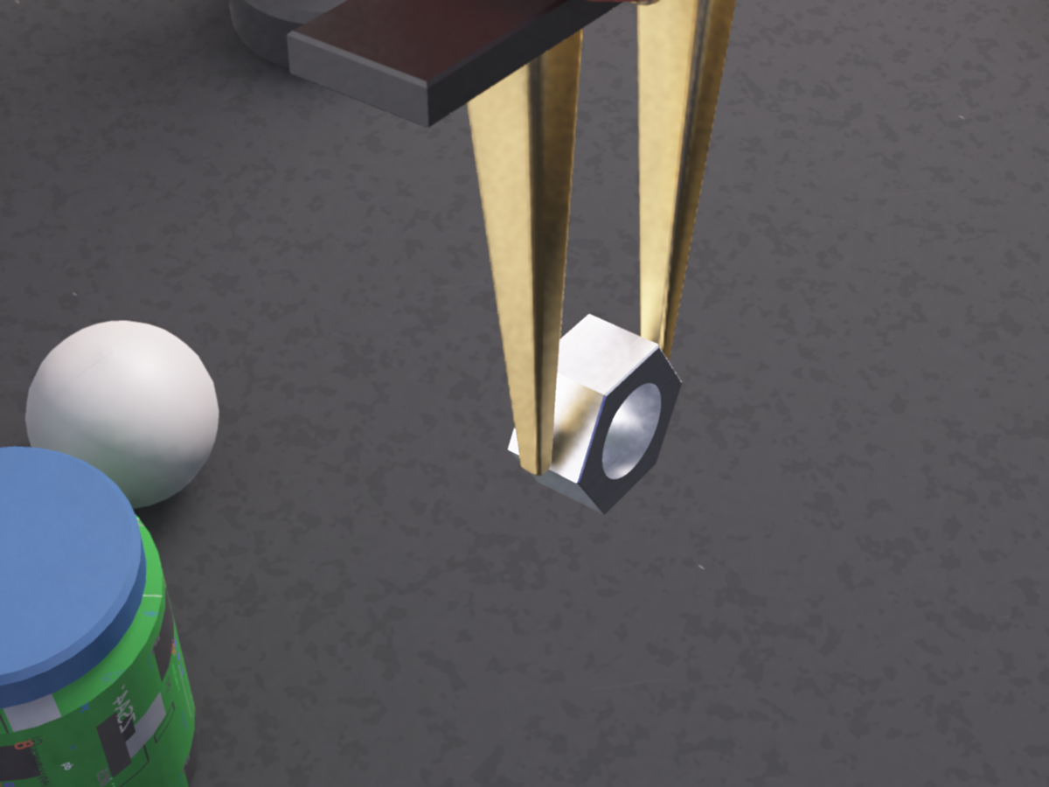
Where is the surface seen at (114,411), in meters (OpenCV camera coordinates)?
(-0.138, 0.006, 0.619)

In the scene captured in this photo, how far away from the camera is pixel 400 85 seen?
0.682ft

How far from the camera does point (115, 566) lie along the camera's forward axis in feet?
1.675

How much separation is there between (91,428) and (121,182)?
190mm

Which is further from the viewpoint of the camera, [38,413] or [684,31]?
[38,413]

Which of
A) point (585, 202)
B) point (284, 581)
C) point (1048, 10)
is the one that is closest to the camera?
point (284, 581)

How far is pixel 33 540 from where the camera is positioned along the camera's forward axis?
1.692 ft

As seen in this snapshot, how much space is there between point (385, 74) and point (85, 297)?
1.802 feet

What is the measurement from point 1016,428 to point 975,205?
12.1 centimetres

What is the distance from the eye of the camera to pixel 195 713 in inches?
23.33

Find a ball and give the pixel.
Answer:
[126,407]

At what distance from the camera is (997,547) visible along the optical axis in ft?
2.167

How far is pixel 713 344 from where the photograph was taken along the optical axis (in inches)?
28.44

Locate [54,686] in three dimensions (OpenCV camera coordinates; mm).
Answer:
(-127, 79, 497)

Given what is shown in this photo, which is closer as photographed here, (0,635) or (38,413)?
(0,635)

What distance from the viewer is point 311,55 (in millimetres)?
215

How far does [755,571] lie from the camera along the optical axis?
0.652 m

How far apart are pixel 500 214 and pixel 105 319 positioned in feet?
1.649
